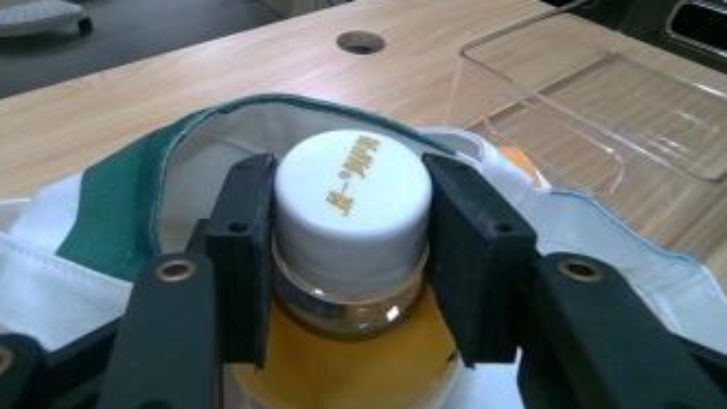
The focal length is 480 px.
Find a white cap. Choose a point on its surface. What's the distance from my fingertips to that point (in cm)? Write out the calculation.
Where the fingertips would meet: pixel (339, 197), depth ~ 11.4 cm
White cap: pixel (353, 191), depth ~ 8.5 cm
Ahead = object depth - fingertip depth = 8.5 - 11.4 = -2.9 cm
Right of the fingertips ~ 0.0 cm
Down from the fingertips ~ -0.3 cm
Total distance = sqrt(ahead**2 + right**2 + down**2) = sqrt((-2.9)**2 + 0.0**2 + (-0.3)**2) = 2.9 cm
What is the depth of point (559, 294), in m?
0.061
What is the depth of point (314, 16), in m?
0.529
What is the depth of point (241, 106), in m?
0.130
